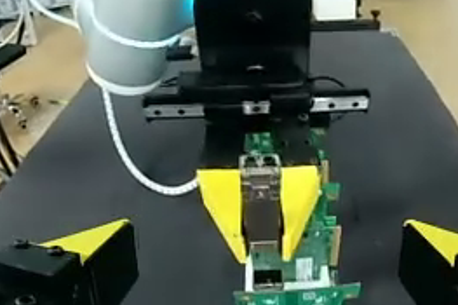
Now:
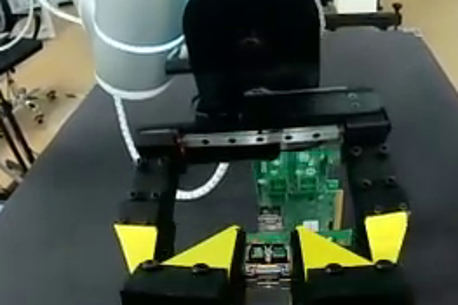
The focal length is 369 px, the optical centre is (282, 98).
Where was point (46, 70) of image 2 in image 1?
[27, 77]
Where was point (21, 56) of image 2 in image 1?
[6, 61]
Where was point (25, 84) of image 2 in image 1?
[8, 90]
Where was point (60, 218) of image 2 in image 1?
[56, 210]
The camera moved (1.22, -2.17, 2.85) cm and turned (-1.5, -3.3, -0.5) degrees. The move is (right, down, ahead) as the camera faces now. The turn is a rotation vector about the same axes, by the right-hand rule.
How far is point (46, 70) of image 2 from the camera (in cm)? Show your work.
Same point in image 1: (27, 77)
Lens distortion: too large to triangulate
Depth ≈ 258.6 cm
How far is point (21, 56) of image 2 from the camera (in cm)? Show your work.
Same point in image 1: (6, 61)
Lens distortion: too large to triangulate
Depth ≈ 160.3 cm
